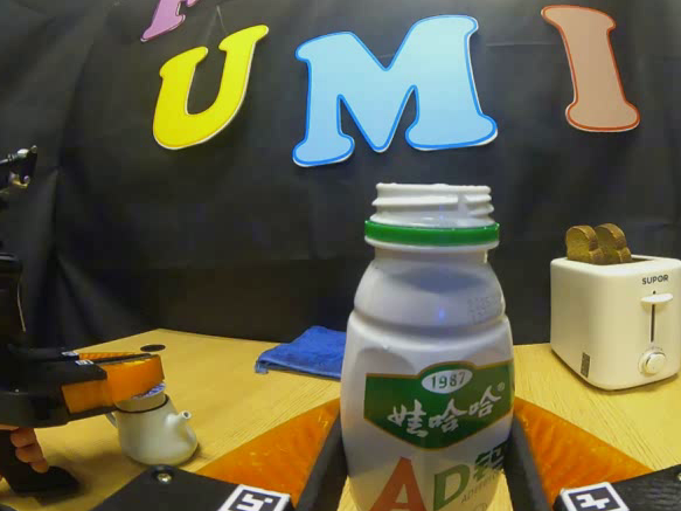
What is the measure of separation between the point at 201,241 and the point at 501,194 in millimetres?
585

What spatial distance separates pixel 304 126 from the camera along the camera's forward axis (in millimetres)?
640

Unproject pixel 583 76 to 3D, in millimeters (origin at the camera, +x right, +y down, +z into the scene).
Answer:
(409, -362, 480)

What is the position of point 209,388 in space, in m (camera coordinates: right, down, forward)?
(-0.199, 0.216, 0.491)

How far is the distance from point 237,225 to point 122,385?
507 mm

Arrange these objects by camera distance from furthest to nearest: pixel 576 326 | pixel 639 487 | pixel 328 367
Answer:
pixel 328 367, pixel 576 326, pixel 639 487

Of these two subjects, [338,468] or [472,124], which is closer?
[338,468]

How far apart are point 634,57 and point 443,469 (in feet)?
2.58

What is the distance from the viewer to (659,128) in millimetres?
439

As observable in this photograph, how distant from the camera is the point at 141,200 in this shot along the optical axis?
0.79 m

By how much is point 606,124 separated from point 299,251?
1.983ft

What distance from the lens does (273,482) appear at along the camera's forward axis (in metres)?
0.08

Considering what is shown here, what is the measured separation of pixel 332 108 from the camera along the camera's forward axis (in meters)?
0.62

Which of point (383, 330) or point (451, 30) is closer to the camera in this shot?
point (383, 330)

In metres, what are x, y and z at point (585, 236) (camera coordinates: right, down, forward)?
(0.298, -0.024, 0.385)

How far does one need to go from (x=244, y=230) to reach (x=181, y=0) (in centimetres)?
85.1

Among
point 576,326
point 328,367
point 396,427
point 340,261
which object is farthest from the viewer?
point 340,261

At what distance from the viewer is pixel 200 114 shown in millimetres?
719

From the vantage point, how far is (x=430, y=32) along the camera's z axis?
55.7 cm

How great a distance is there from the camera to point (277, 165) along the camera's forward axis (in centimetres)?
66.3

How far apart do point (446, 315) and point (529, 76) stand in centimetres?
63.0

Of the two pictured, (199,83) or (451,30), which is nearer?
(451,30)

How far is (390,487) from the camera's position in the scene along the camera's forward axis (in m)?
0.10
